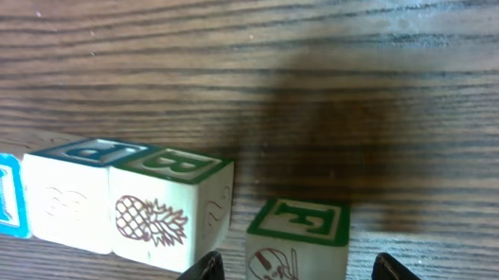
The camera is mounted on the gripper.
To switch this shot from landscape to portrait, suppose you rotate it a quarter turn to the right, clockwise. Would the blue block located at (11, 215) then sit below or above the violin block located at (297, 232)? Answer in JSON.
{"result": "above"}

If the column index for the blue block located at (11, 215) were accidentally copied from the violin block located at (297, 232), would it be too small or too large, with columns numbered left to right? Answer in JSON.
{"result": "too large"}

